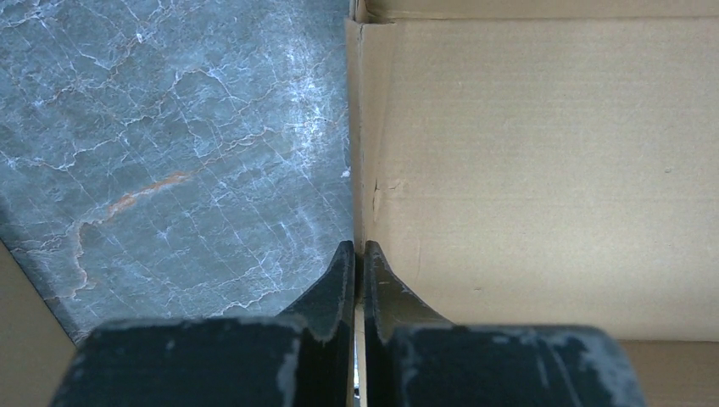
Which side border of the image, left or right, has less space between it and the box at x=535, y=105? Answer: right
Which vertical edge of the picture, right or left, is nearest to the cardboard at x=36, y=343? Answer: left
